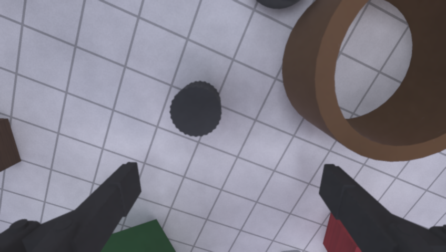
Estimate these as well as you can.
Figure out the depth difference between the spot at <26, 186> and the closer cap at <196, 109>
Reply in plain English.
Answer:
Roughly 46 millimeters farther from the camera.
Is the spot at <21, 198> farther from the camera than the spot at <259, 80>, or is it the other way around? Reply in plain English.
Answer:
The spot at <21, 198> is further.
How far into the scene is the spot at <282, 36>, counting from the camera? Reply in plain English.
Answer:
128 millimeters.
How far does the camera sit from the spot at <219, 22>? Reply in plain English.
Answer:
Maybe 125 millimeters.
What distance separates the spot at <441, 180> from the camera? Reply in plain English.
Answer:
About 164 millimeters from the camera.
Estimate how far from the lens the spot at <239, 93> is. Reply in plain English.
Answer:
It's roughly 139 millimeters from the lens.
